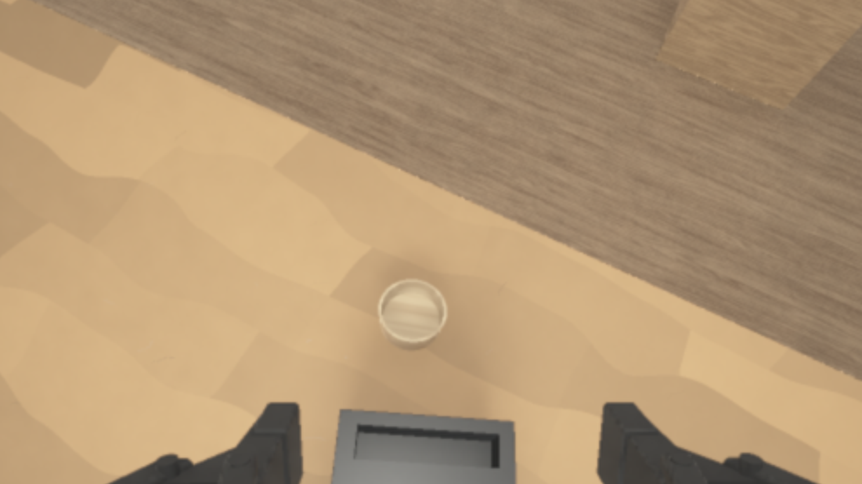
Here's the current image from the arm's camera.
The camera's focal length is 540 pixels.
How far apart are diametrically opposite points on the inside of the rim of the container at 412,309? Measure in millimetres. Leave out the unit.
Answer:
34
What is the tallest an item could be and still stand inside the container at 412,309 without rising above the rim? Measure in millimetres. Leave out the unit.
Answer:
12
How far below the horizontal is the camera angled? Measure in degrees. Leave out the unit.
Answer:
58
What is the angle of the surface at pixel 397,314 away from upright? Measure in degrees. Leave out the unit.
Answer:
90
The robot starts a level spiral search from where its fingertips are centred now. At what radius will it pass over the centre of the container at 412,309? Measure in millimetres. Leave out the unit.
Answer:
89
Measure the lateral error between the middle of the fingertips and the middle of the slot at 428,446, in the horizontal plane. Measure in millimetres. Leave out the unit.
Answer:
13
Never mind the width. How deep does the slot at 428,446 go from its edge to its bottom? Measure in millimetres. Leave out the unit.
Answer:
17
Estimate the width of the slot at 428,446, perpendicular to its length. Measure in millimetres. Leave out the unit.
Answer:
14
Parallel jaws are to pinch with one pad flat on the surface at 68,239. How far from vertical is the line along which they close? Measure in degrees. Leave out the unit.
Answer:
0
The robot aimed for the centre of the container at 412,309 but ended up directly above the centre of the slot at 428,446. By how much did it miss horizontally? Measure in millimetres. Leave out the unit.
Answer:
76
